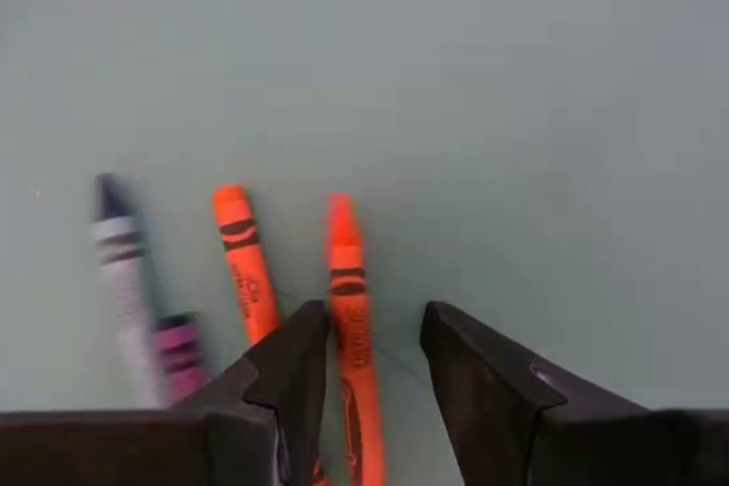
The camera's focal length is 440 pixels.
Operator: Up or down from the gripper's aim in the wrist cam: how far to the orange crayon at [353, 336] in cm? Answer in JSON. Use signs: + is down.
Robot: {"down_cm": 0.5}
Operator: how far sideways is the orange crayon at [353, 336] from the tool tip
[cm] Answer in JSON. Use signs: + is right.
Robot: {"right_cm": -0.6}
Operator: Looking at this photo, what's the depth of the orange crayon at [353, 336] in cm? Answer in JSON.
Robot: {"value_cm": 11.3}
